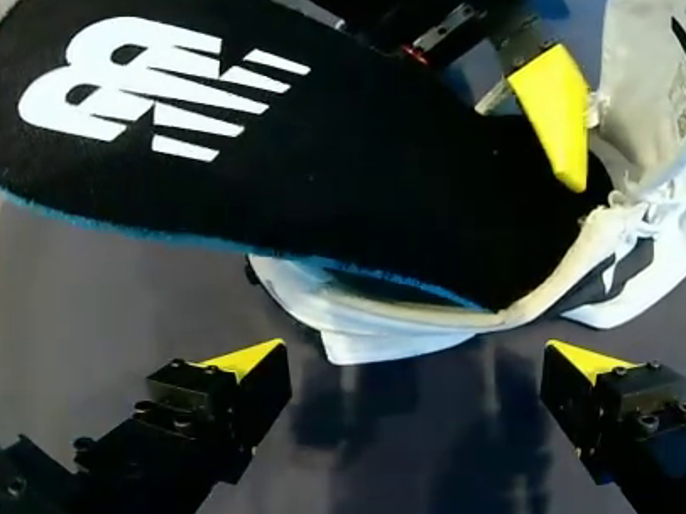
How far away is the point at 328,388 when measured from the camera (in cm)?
19.0

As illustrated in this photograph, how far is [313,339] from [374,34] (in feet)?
0.529

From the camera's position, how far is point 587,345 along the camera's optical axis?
0.542ft

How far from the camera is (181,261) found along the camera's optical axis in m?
0.237

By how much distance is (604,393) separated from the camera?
6.3cm

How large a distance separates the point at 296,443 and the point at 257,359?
11.0 cm

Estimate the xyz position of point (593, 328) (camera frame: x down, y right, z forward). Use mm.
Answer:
(47, 141, 167)

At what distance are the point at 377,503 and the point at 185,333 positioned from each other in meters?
0.153

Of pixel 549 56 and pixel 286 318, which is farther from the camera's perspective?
pixel 286 318

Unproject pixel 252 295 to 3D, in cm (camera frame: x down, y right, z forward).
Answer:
(2.4, -5.7, 21.8)

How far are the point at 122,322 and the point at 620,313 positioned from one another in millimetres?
327

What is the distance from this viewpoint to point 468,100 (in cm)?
24.0

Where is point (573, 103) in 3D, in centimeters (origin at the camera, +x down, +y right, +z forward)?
(-4.2, 6.3, 7.8)

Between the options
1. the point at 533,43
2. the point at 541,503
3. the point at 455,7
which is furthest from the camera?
the point at 541,503

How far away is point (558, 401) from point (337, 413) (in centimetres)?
12.4

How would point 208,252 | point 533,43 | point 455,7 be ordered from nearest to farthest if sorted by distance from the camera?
point 533,43 < point 455,7 < point 208,252

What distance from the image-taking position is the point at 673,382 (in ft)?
0.173

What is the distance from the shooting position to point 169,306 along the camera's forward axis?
0.227m

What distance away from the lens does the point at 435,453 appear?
166 mm

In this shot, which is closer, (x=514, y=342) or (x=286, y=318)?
(x=514, y=342)

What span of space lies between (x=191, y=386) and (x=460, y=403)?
145mm

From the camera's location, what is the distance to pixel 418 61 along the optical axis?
14.0cm

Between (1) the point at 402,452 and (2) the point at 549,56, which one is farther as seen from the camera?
(1) the point at 402,452
